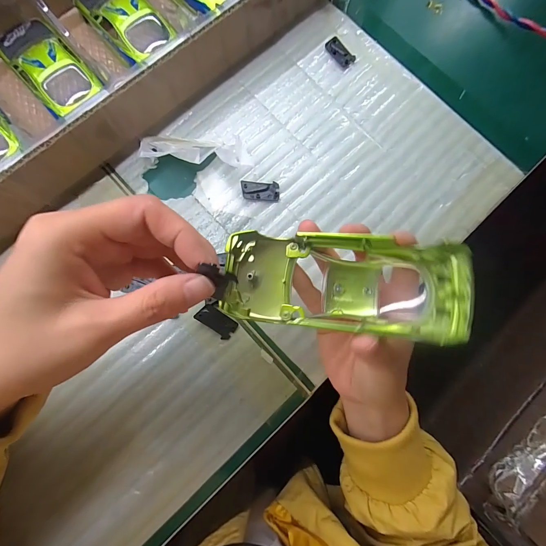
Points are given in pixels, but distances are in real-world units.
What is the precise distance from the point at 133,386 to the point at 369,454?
196mm

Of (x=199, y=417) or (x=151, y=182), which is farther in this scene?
(x=151, y=182)

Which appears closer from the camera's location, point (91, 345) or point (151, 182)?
point (91, 345)

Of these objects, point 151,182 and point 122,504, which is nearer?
point 122,504

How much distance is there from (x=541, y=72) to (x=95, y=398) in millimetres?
508

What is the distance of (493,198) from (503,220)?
1179 mm

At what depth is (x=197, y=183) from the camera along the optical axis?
0.874 ft

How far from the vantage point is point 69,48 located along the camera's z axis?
0.837ft

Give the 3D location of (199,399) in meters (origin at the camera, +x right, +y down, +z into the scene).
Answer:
(-0.059, 0.101, 0.235)

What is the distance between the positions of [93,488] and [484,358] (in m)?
0.70

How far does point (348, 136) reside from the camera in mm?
274

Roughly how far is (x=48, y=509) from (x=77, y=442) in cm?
4.9

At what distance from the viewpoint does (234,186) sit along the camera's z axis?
0.27 metres

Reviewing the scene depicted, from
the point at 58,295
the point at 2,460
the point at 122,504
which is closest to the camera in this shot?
the point at 58,295

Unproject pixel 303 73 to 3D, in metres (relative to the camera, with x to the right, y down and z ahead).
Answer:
(0.030, -0.195, 0.287)

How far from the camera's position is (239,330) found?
24.8cm

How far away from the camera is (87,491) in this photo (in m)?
0.22

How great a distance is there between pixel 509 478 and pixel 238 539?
1.193 feet

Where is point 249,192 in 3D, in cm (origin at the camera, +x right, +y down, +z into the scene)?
(-2.1, -7.2, 26.4)

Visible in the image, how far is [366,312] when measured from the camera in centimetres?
18.1

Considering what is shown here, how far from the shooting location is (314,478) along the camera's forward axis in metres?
0.31

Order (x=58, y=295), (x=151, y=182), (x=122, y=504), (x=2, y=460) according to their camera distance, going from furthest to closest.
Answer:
1. (x=151, y=182)
2. (x=122, y=504)
3. (x=2, y=460)
4. (x=58, y=295)

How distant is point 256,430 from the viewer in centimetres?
23.6
